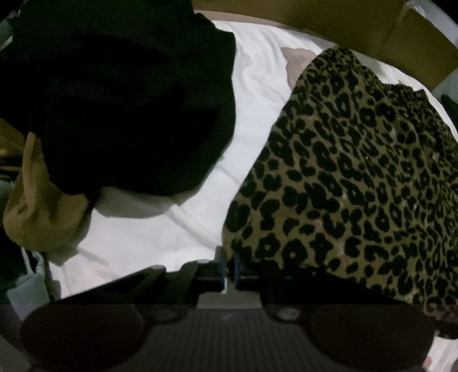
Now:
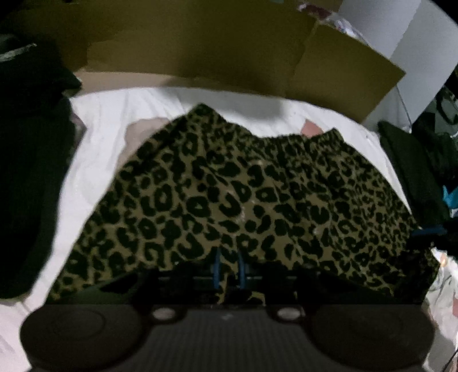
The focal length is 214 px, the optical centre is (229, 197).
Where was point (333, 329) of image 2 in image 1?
on the gripper
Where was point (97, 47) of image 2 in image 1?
out of view
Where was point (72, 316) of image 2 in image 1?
on the gripper
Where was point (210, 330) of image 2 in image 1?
on the gripper
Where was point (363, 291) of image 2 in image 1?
on the gripper
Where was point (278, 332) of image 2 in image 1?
on the gripper
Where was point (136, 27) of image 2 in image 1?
out of view
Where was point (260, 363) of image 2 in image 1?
on the gripper
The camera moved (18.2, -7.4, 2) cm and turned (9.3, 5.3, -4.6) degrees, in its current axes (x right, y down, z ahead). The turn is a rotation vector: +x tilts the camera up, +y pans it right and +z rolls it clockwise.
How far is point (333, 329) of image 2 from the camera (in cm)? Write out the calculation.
Same point in image 1: it moves with the camera, so can't triangulate
Depth by eye ≈ 4.8 cm
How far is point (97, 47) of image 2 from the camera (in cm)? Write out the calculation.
Same point in image 1: out of view, so can't triangulate
Depth by eye ≈ 33.2 cm
